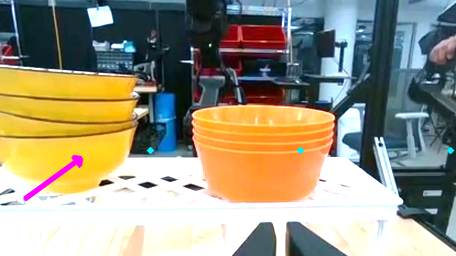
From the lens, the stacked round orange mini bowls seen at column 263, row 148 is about 25.0 centimetres away.
